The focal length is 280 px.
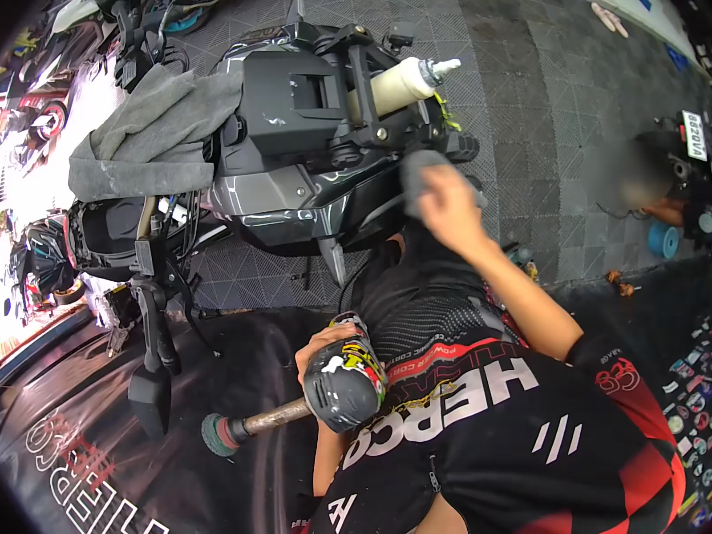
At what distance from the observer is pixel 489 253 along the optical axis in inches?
13.70

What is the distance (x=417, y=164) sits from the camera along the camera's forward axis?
386 millimetres

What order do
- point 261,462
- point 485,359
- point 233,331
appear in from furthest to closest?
1. point 233,331
2. point 261,462
3. point 485,359

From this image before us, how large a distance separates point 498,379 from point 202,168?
0.46 meters

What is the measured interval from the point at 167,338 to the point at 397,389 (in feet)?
1.31

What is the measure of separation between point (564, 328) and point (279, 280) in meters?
1.46

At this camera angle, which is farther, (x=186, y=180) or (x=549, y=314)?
(x=186, y=180)

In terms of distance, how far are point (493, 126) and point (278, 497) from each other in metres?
1.70

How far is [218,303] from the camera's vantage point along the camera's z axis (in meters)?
1.73

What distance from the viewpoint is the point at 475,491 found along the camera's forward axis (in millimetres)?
139

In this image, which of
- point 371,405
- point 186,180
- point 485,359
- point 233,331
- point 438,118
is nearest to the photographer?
point 371,405

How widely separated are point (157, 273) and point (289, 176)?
0.828 ft

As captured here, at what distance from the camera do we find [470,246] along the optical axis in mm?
352

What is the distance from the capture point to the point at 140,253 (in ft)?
0.99

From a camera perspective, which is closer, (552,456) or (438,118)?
(552,456)

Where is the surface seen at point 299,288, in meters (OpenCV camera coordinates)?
(-0.331, 0.123, 1.572)

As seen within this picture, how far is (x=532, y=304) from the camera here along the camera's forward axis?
307 mm

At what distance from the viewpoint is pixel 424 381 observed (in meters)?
0.29

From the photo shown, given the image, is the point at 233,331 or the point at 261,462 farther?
the point at 233,331

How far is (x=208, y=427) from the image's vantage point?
0.23 meters

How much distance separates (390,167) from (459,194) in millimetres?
142

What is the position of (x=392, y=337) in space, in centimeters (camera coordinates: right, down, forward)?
(5.2, 10.3, 38.6)

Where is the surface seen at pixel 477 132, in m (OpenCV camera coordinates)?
(0.606, -0.682, 1.164)
